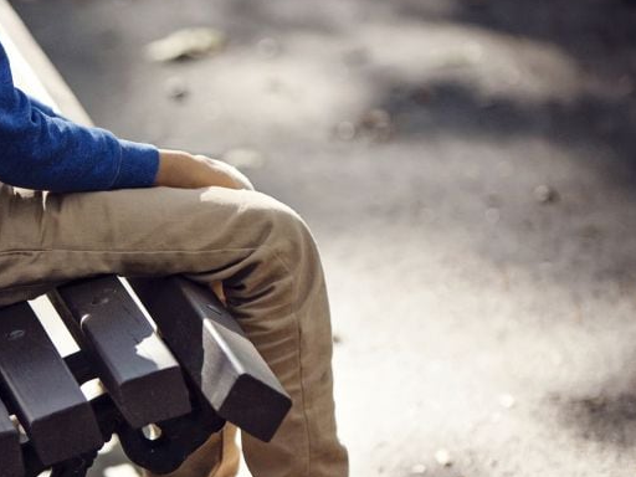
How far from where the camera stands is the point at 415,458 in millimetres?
3787

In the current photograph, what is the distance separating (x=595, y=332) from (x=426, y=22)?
256 centimetres

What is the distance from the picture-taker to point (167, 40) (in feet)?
21.0

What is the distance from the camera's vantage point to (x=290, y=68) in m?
6.17

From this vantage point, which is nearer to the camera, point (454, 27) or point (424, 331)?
point (424, 331)

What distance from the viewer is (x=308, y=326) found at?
9.34 feet

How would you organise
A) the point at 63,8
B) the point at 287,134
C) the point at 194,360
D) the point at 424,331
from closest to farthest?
the point at 194,360
the point at 424,331
the point at 287,134
the point at 63,8

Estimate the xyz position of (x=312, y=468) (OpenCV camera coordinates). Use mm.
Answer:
(-11, 462, 2933)

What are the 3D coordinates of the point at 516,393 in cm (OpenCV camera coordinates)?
(54, 42, 406)

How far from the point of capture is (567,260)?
15.5 ft

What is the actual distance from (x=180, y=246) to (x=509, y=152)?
9.52 ft

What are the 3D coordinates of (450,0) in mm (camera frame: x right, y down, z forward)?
(598, -1083, 6805)

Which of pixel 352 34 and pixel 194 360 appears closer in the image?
pixel 194 360

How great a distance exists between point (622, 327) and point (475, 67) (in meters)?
2.04

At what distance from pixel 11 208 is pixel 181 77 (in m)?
3.44

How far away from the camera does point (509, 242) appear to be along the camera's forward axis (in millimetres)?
4859

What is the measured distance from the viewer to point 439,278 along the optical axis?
466 centimetres

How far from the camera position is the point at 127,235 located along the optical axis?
8.93ft

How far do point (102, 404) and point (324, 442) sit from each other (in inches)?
20.8

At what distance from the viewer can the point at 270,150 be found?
5494 millimetres

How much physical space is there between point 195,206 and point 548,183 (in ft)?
8.81

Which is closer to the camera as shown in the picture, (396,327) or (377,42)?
(396,327)

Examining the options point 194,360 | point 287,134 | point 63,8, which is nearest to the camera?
point 194,360
